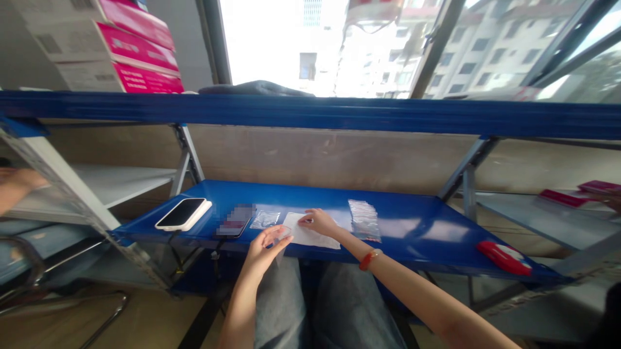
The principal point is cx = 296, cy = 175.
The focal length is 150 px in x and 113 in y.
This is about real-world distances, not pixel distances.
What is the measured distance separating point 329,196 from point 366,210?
187 millimetres

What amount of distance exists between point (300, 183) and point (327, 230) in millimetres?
884

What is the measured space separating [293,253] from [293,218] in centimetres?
12.5

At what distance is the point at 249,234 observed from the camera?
1.414 feet

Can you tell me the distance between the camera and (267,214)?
520mm

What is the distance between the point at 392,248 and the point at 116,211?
79.86 inches

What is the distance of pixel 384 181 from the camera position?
111.4 cm

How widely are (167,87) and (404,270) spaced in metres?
0.59

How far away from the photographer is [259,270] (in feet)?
0.89

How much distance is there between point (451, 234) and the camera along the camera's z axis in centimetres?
67.1

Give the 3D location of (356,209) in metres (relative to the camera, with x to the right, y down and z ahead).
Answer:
(0.208, 0.154, 0.536)

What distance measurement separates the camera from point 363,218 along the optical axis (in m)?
0.49

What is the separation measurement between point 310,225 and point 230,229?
9.18 inches

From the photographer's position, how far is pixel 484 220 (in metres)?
1.34

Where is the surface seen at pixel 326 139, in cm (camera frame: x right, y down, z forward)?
(18.8, -30.2, 98.4)

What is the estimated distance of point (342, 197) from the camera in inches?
26.44

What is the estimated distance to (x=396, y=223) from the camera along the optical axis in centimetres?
69.3

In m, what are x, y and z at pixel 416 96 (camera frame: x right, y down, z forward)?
(0.518, -0.454, 0.666)
